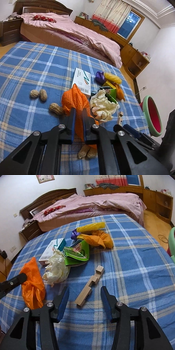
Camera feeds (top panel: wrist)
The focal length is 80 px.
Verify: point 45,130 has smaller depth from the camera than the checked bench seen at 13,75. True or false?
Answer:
true
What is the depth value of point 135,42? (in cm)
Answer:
about 258.4 centimetres
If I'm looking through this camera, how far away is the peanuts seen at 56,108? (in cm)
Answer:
about 13.9 centimetres
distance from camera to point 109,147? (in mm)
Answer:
about 47 millimetres
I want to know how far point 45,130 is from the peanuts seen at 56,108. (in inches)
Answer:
about 1.8 inches
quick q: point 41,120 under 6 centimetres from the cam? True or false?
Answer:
false
